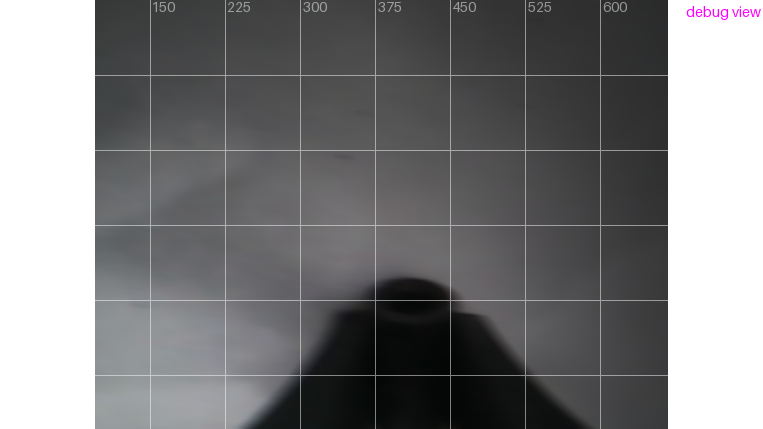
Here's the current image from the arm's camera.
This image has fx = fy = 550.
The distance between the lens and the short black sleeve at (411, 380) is 0.11 metres.
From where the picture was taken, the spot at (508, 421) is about 0.08 metres away.
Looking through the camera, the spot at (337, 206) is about 0.11 metres away.
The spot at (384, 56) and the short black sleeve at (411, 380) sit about 0.06 metres from each other.
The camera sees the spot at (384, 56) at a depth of 0.09 metres.
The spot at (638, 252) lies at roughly 0.14 metres from the camera.
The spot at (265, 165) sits 0.10 metres from the camera.
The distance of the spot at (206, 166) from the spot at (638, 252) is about 0.11 metres.
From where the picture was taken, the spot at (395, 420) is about 0.11 metres away.
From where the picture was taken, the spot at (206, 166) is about 0.09 metres away.
